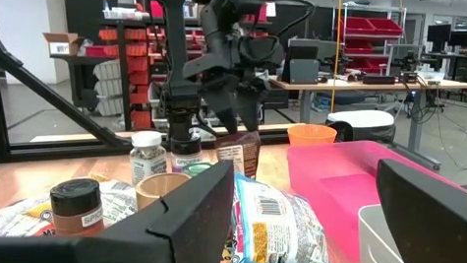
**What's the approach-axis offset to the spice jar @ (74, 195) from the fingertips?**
It's 17.0 cm.

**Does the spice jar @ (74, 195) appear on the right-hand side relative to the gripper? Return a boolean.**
false

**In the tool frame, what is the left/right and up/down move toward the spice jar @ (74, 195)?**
You'd move 21.1 cm left and 12.8 cm down.

